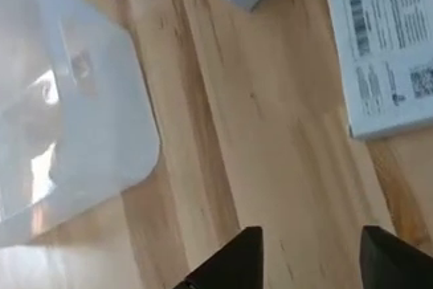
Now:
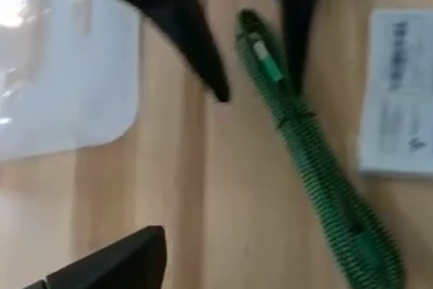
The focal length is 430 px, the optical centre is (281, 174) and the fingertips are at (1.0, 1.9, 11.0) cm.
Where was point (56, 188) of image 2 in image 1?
[113, 232]
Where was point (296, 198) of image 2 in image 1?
[305, 179]
